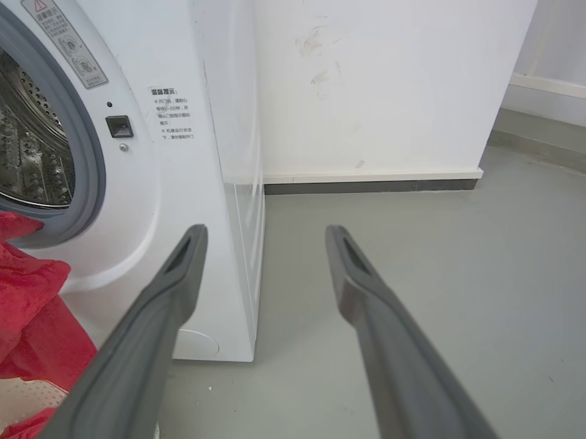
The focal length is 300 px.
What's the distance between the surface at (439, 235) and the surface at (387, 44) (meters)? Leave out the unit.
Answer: 0.509
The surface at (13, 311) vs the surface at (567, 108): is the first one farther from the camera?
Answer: nope
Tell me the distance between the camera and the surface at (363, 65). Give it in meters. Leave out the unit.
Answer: 0.776
